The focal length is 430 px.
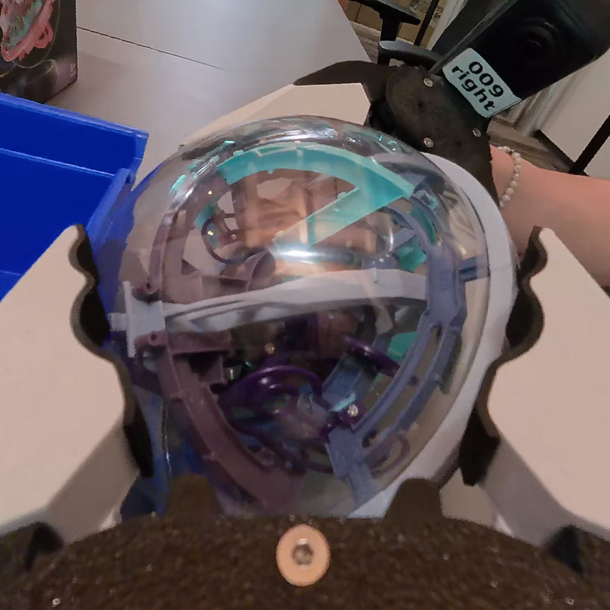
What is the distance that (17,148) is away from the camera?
0.20 m

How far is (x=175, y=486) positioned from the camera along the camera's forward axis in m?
0.06

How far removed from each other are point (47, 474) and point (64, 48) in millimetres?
451

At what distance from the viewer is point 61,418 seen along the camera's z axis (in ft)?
0.24

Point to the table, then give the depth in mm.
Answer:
[215, 9], 779 mm

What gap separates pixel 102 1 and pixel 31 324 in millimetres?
757

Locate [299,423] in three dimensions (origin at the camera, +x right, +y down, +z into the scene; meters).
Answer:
(-0.002, 0.030, 0.117)

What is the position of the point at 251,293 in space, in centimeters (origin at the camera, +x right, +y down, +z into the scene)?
(-1.4, -0.4, 11.4)

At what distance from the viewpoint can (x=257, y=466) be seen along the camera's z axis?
0.12 metres

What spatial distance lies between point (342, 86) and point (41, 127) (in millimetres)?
144

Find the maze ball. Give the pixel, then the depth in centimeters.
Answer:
(309, 306), 11.2 centimeters

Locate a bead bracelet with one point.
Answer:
[511,177]

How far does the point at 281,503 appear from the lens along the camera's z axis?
117 mm

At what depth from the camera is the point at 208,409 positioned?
116 millimetres

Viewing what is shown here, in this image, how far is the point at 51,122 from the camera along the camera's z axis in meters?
0.19

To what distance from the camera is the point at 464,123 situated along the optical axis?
23.5cm
